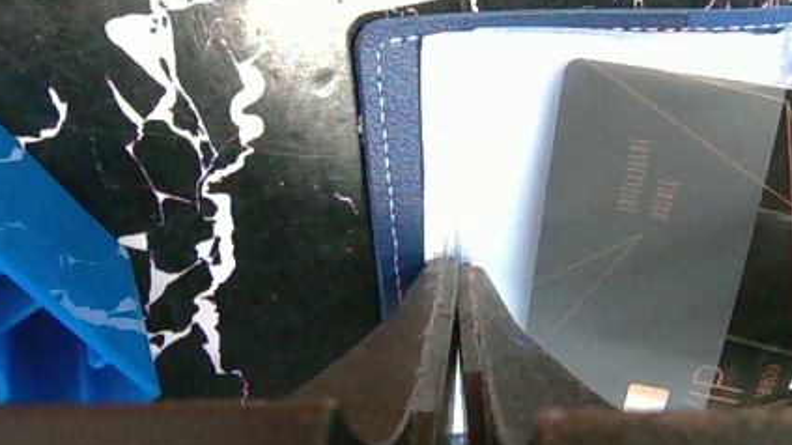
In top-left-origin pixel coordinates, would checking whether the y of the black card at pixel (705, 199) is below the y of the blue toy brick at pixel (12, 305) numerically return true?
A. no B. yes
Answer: B.
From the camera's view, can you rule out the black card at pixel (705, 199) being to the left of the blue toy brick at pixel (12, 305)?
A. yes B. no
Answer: A.
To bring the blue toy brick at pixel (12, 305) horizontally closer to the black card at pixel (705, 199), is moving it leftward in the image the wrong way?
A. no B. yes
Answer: B.
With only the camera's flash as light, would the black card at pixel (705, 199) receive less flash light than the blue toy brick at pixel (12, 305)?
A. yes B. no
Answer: A.
